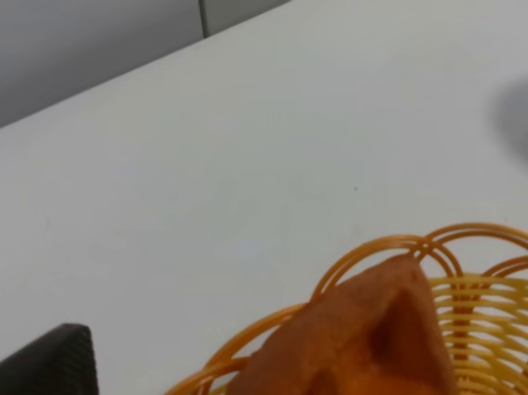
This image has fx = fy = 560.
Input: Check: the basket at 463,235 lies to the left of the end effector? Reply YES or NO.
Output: NO
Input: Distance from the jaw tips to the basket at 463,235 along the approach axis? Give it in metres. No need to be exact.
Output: Only counting the approach direction, the basket at 463,235 is forward of the fingertip plane by 0.12 metres.
